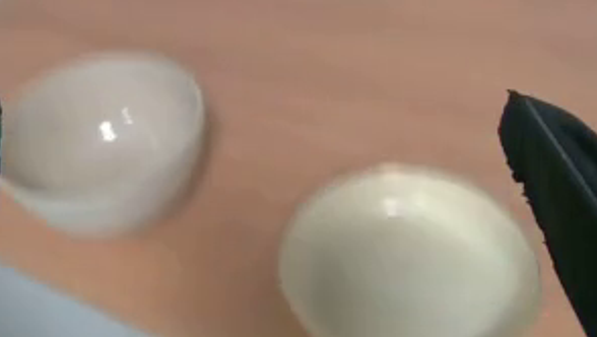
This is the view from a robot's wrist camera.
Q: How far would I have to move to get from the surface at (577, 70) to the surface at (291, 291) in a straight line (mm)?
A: approx 300 millimeters
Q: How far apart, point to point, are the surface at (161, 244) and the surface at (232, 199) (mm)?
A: Somewhere around 60 millimeters.
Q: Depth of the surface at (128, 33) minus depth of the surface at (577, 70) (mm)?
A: Around 94 millimeters, I think.
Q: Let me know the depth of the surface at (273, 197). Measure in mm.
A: Roughly 471 millimeters from the viewpoint.
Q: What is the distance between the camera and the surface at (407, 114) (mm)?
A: It's 519 millimeters away.
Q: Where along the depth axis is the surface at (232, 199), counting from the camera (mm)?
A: I'd say 472 millimeters.
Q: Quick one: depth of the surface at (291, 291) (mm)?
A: I'd estimate 395 millimeters.
